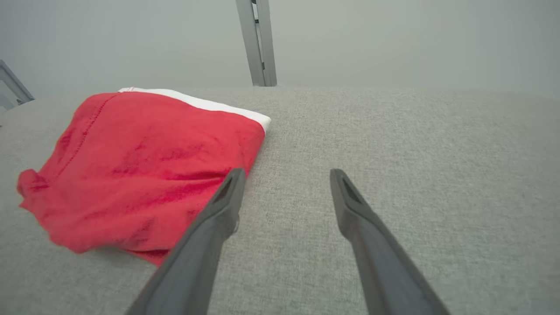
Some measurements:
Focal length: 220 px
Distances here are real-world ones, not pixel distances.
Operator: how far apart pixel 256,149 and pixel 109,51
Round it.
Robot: 77cm
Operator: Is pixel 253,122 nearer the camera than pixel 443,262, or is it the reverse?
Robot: Pixel 443,262
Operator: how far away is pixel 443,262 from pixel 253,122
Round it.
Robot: 18cm
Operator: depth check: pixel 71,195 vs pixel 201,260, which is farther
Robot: Pixel 71,195
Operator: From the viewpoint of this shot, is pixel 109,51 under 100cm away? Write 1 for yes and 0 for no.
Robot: 1
